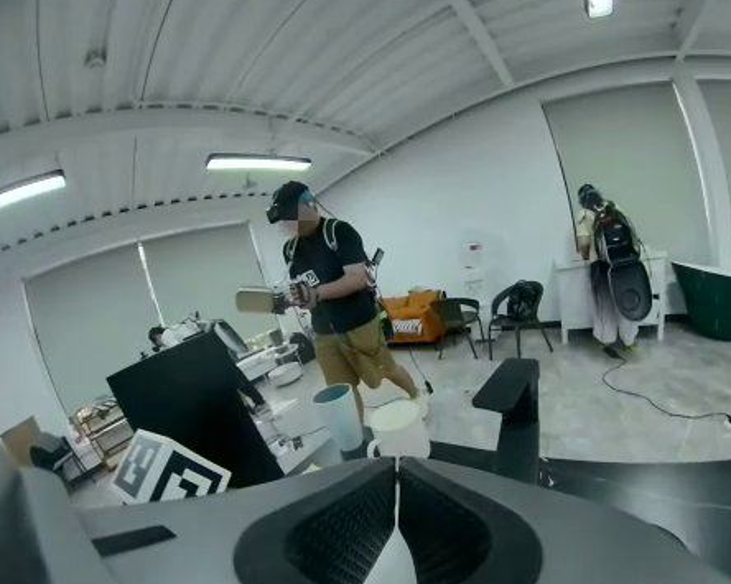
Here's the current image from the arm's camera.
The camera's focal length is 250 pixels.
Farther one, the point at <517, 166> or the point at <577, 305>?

The point at <517, 166>

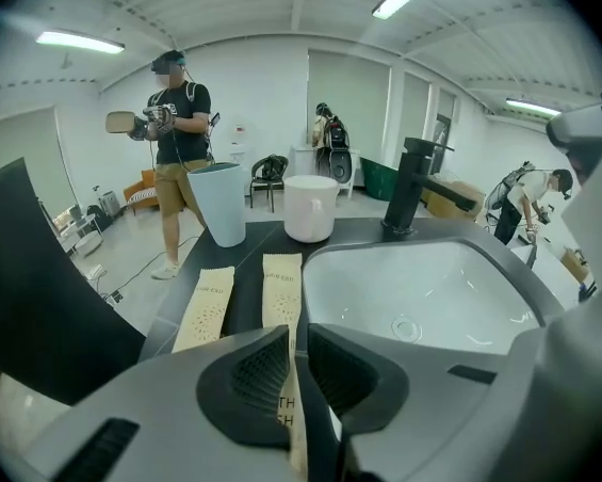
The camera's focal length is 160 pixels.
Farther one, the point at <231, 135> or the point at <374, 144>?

The point at <374, 144>

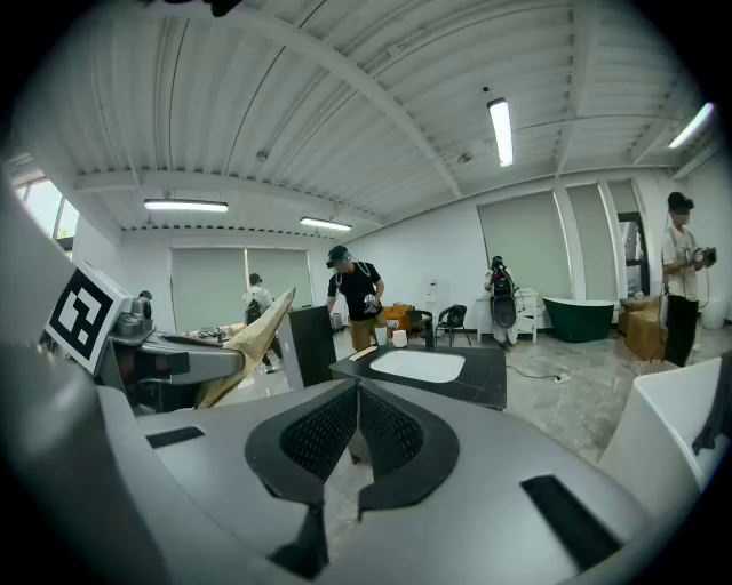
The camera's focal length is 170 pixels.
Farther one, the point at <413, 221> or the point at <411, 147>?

The point at <413, 221>

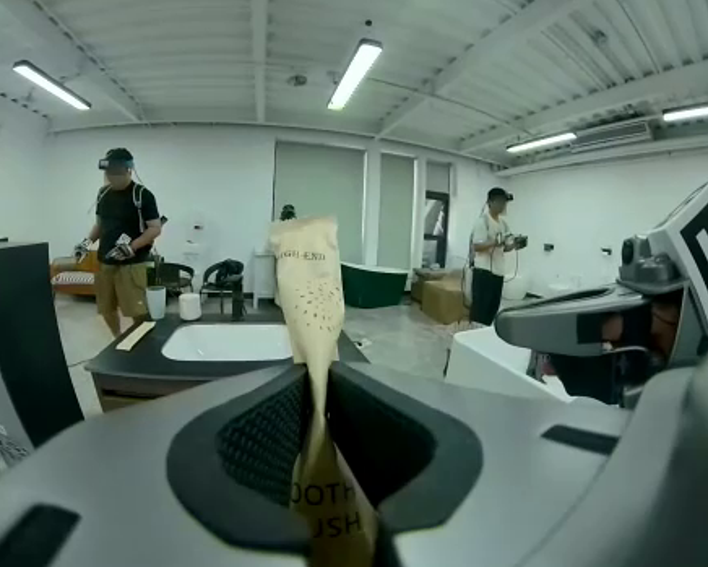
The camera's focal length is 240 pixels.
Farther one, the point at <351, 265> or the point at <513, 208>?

The point at <513, 208>

